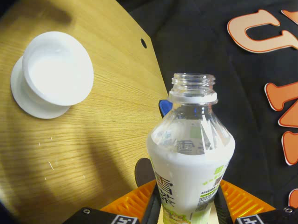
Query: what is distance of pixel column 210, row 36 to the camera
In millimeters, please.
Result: 526
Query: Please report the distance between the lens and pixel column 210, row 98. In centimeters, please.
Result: 7.8
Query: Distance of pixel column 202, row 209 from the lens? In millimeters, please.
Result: 91
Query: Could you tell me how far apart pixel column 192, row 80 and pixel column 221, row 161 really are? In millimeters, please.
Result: 54
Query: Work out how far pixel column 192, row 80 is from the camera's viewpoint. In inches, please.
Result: 3.1
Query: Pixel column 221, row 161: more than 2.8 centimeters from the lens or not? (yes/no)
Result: Yes.
